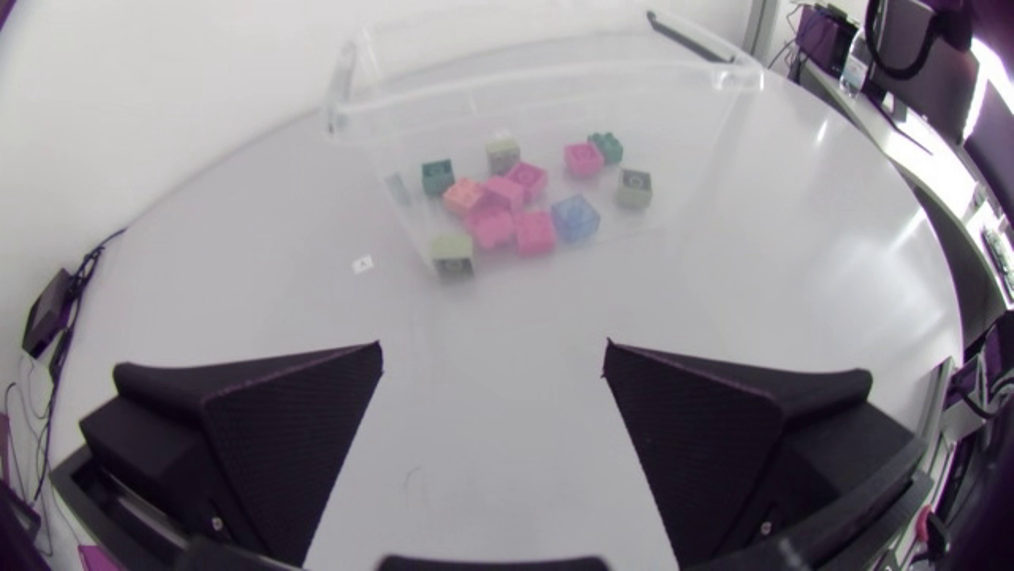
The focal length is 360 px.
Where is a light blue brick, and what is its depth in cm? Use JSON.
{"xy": [574, 219], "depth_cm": 26.4}
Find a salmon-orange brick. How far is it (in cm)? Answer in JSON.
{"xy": [463, 197], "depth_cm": 21.4}
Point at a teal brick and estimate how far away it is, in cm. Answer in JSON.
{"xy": [439, 178], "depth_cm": 19.6}
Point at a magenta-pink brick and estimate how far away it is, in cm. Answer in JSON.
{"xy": [582, 159], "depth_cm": 20.3}
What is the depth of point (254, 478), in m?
0.043
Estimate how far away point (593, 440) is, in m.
0.209
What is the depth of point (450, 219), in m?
0.234
